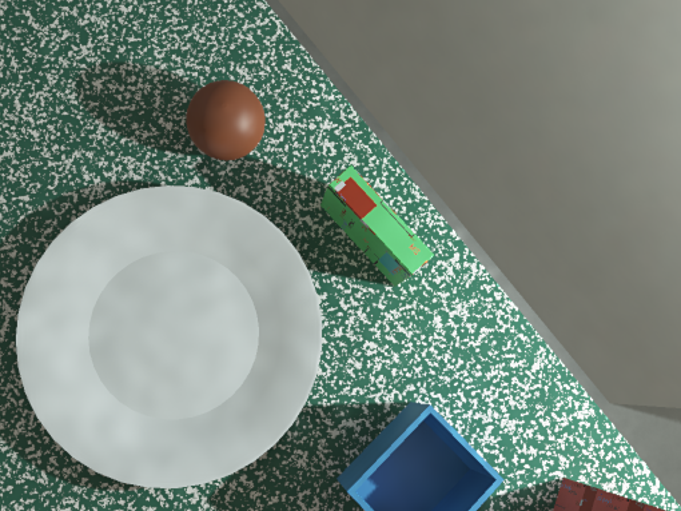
1. What depth does the camera see the box @ (374, 227) at?
Options: 922 mm | 1548 mm | 549 mm
549 mm
2. What's the z-distance of the bin @ (419, 480) from the camera?
Options: 269 mm | 1264 mm | 584 mm
584 mm
3. Give me the depth of the plate @ (168, 336).
Options: 578 mm | 1943 mm | 1060 mm
578 mm
4. How far is the spot at pixel (361, 71) beyond the spot at pixel (102, 216) as seen from the camera?
Options: 575 mm | 908 mm | 1435 mm
908 mm
5. Estimate depth: the ball @ (226, 120).
Options: 292 mm | 2010 mm | 1056 mm | 555 mm
555 mm
6. Taking 240 mm as the threshold, is the spot at pixel (156, 375) beyond it from the camera?
Options: Yes | No
Yes
